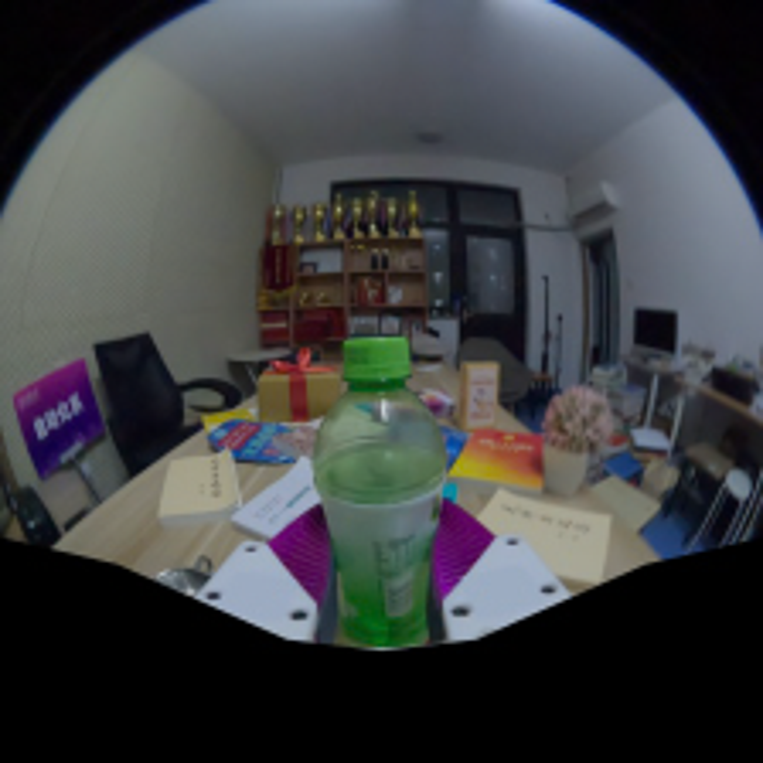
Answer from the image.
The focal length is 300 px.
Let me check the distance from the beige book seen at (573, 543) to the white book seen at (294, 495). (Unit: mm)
368
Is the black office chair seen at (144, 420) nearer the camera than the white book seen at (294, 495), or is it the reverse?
white book
